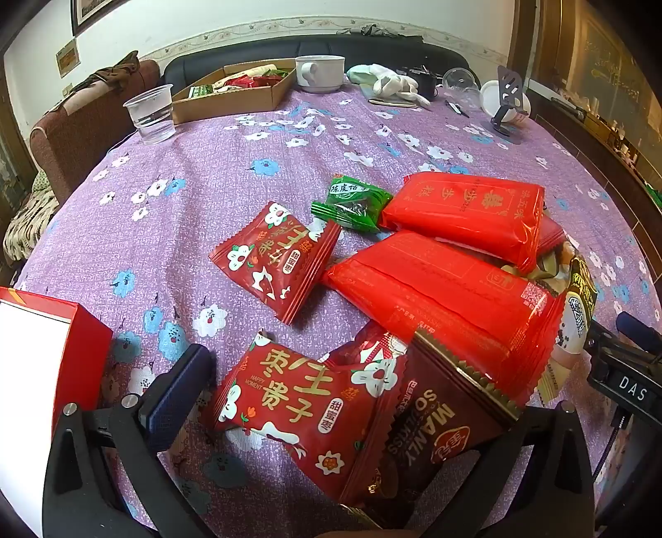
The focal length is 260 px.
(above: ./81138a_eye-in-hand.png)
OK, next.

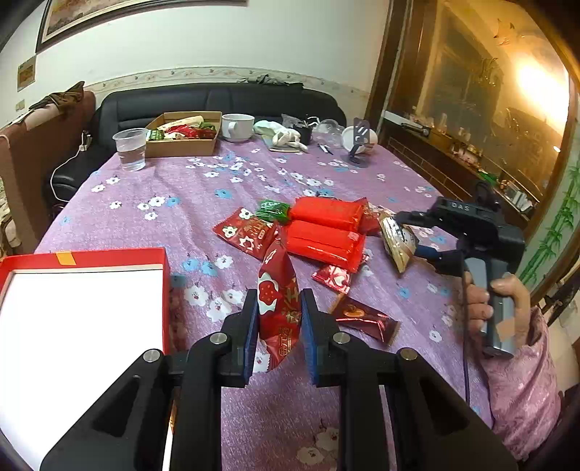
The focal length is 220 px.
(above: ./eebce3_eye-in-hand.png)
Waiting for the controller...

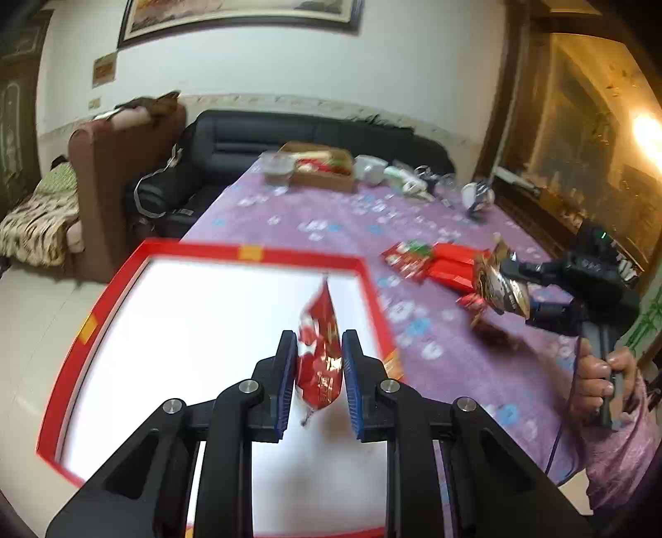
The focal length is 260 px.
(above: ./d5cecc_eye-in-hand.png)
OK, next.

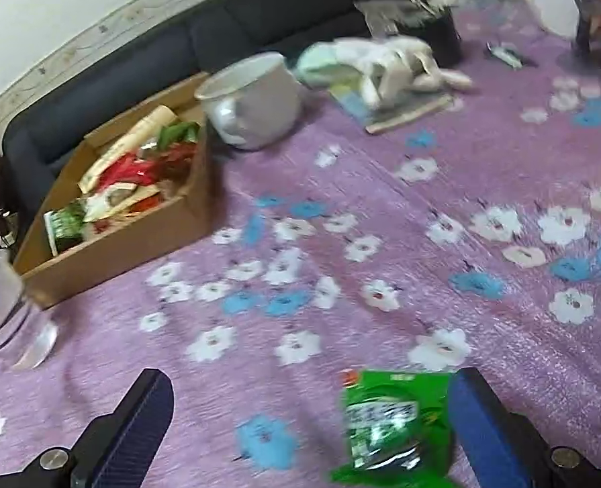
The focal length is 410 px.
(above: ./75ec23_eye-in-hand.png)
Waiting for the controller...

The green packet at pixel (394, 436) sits 13 centimetres from the camera.
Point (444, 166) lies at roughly 25 centimetres from the camera.
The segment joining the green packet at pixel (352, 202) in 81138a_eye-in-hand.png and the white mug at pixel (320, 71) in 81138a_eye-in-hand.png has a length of 32 centimetres.
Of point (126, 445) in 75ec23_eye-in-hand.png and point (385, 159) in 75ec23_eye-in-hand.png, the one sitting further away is point (385, 159) in 75ec23_eye-in-hand.png.
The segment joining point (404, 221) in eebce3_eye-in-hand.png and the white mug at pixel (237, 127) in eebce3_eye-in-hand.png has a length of 44 centimetres.
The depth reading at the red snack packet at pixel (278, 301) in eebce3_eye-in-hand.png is 10 centimetres.
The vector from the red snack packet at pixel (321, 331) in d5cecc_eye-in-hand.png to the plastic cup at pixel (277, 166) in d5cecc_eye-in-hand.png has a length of 44 centimetres.
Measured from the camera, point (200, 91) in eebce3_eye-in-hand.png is 120 centimetres away.
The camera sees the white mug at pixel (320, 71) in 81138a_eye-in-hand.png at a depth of 32 centimetres.
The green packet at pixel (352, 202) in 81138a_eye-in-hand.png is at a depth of 15 centimetres.
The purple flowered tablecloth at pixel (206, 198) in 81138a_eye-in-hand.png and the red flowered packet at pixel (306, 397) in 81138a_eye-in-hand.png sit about 16 centimetres from each other.
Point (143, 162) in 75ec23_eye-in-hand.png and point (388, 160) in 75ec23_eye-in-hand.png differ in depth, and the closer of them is point (388, 160) in 75ec23_eye-in-hand.png.
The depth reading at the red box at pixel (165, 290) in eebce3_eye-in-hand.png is 16 centimetres.
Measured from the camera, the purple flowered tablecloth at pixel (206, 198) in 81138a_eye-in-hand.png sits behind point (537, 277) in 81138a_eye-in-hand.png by 9 centimetres.
